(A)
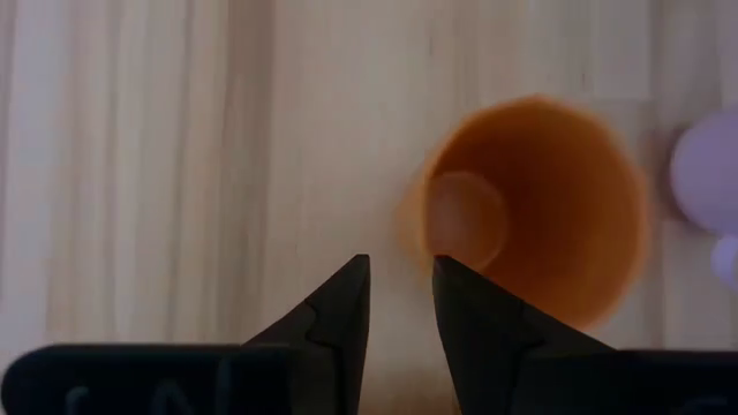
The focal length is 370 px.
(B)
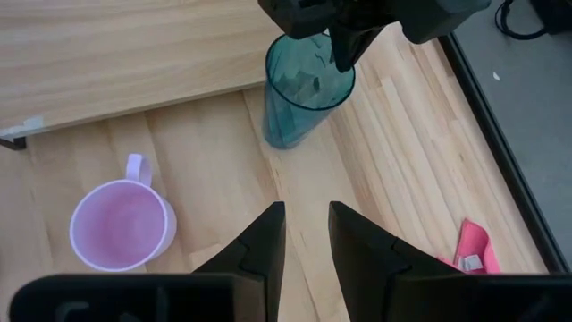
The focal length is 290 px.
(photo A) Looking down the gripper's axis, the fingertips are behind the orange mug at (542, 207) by 8 cm.
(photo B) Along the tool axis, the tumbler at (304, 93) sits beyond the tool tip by 26 cm.
